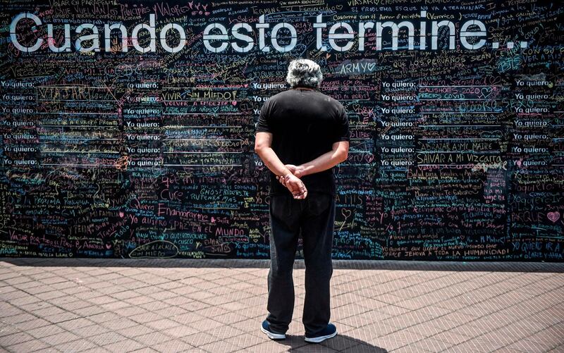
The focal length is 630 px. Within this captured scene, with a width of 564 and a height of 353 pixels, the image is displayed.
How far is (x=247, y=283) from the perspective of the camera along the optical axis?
6.95 m

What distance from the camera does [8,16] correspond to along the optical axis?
7.87 meters

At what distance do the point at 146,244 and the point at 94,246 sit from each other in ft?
2.18

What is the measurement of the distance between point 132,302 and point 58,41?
11.8 feet

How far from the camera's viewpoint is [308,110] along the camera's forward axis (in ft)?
17.0

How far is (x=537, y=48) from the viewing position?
7.59m

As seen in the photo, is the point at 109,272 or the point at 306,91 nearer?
the point at 306,91

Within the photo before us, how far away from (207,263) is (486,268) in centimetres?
336

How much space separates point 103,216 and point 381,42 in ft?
13.4

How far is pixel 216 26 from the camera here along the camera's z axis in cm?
777

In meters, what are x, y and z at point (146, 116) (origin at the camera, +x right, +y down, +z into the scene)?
(-1.69, -0.75, 7.91)

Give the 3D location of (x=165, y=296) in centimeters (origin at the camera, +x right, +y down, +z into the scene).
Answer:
(-119, 123, 647)

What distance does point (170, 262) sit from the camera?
7.84 metres

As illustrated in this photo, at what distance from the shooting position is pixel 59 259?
799 centimetres

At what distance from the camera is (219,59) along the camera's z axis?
7.82 m

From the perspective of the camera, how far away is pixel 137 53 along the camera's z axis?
25.8 ft

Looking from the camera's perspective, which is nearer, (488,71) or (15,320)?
(15,320)

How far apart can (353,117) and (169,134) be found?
2300 millimetres

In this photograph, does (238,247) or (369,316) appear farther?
(238,247)

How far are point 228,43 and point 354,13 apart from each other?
5.19 feet

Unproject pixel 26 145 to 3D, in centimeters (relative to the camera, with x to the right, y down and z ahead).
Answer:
(-324, -39, 802)
